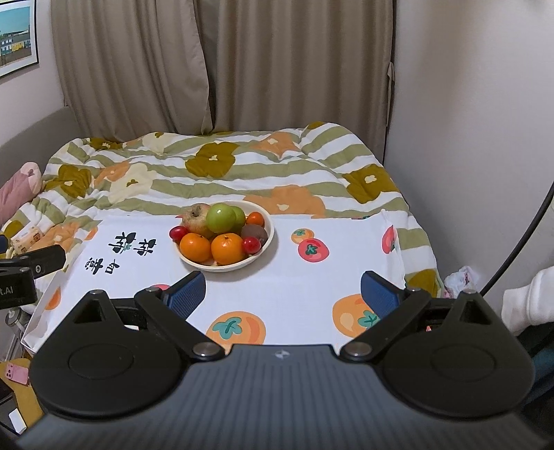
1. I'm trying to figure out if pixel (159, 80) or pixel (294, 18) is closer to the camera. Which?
Pixel (294, 18).
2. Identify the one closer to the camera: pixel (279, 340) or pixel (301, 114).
Pixel (279, 340).
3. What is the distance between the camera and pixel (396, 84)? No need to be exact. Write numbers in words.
One hundred twenty-two centimetres.
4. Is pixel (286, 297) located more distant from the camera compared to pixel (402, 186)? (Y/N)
N.
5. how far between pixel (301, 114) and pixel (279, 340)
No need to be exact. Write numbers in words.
One hundred thirty-seven centimetres.
